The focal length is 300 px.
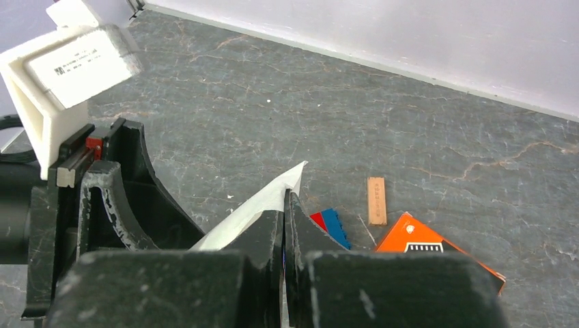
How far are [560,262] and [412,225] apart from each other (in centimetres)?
20.5

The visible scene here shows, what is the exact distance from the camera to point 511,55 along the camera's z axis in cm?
45.8

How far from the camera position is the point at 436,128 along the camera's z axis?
49.9 centimetres

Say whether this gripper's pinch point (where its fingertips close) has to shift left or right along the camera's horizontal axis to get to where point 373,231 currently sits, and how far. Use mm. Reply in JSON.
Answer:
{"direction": "right", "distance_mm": 128}

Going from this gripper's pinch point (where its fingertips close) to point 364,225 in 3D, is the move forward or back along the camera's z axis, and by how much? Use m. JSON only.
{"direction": "forward", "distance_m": 0.292}

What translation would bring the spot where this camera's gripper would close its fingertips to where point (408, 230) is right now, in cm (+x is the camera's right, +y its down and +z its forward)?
(15.5, 6.7, 22.6)

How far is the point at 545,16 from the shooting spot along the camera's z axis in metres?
0.40

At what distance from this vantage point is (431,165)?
1.542ft

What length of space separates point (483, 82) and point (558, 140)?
146 mm

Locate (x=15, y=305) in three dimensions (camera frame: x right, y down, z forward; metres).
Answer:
(-0.424, 0.218, 0.457)

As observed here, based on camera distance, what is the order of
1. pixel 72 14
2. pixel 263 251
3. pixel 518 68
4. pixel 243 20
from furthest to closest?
pixel 243 20, pixel 518 68, pixel 72 14, pixel 263 251

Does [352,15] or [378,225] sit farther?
[352,15]

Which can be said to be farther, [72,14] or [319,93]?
[319,93]

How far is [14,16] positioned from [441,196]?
889 millimetres

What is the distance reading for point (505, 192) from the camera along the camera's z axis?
1.430 feet

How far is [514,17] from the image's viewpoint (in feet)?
1.36

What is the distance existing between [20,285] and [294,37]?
2.184 feet

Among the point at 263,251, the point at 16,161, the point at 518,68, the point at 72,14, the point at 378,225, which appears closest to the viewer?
the point at 263,251

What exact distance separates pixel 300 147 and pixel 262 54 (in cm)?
25.1

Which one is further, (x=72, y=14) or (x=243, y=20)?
(x=243, y=20)

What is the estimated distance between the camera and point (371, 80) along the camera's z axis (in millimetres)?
562

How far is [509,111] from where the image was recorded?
496 millimetres

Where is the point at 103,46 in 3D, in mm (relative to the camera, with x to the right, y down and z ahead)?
(-83, -53, 132)

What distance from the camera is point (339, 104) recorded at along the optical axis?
548 mm

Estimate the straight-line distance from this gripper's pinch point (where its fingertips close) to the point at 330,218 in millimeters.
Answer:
286

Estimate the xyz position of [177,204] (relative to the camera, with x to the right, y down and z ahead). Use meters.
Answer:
(-0.086, 0.031, 0.229)

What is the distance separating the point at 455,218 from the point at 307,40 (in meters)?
0.44
